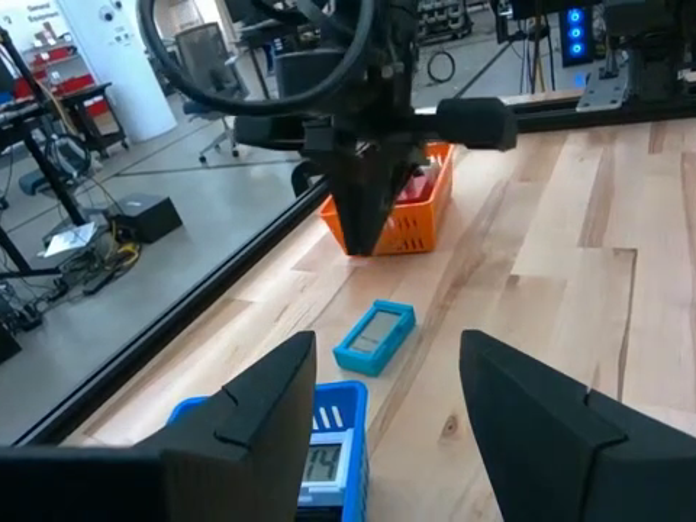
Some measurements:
- Of the blue basket at 341,396 and the orange basket at 409,232, which one is farther from the gripper's fingertips?
- The orange basket
- For moving the orange basket at 409,232 to the small blue clock, state the direction in the image: up or down.
- Down
- Does a forward translation of 12 cm carry the gripper's fingertips past the point level with the small blue clock? Write 1 for yes and 0 for no.
- 0
